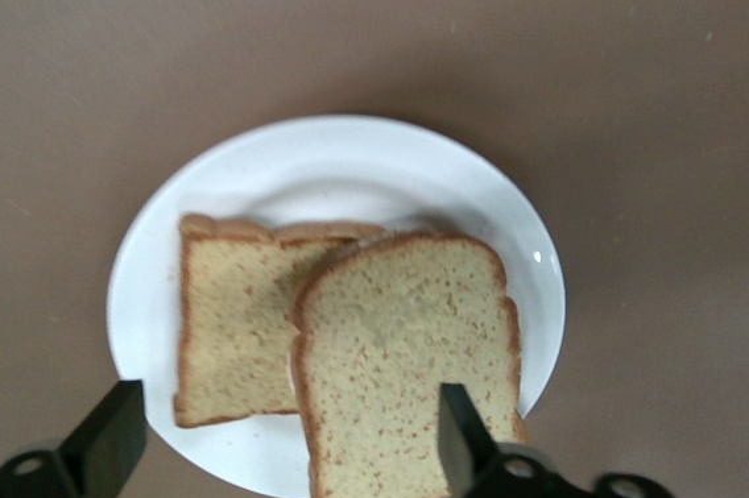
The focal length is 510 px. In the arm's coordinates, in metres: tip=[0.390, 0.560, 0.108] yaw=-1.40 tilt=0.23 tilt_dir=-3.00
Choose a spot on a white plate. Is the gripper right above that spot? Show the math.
White plate: at (393, 173)
Going straight down, the gripper lands at: (304, 307)
Offset right in the image ≈ 0.040 m
Offset up in the image ≈ 0.049 m
Image right, in the arm's axes = (cos(yaw), sin(yaw)) = (cos(-1.40), sin(-1.40)) = (0.170, -0.985)
Image up, in the arm's axes = (-sin(yaw), cos(yaw)) = (0.985, 0.170)
Move = offset right × image right + offset up × image up = 0.040 × (0.170, -0.985) + 0.049 × (0.985, 0.170) = (0.055, -0.031) m
New position = tip + move = (0.390, 0.560) + (0.055, -0.031) = (0.445, 0.529) m
Distance to move = √(0.055² + (-0.031)²) = 0.063 m
Lined up (within 0.02 m)? 0.063 ≥ 0.02, so no
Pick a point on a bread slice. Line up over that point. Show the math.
Bread slice: at (408, 314)
Going straight down, the gripper lands at: (304, 307)
Offset right in the image ≈ 0.046 m
Offset up in the image ≈ -0.011 m
Image right, in the arm's axes = (cos(yaw), sin(yaw)) = (cos(-1.40), sin(-1.40)) = (0.170, -0.985)
Image up, in the arm's axes = (-sin(yaw), cos(yaw)) = (0.985, 0.170)
Move = offset right × image right + offset up × image up = 0.046 × (0.170, -0.985) + (-0.011) × (0.985, 0.170) = (-0.003, -0.047) m
New position = tip + move = (0.390, 0.560) + (-0.003, -0.047) = (0.387, 0.513) m
Distance to move = √((-0.003)² + (-0.047)²) = 0.047 m
Lined up already (within 0.02 m)? 0.047 ≥ 0.02, so no
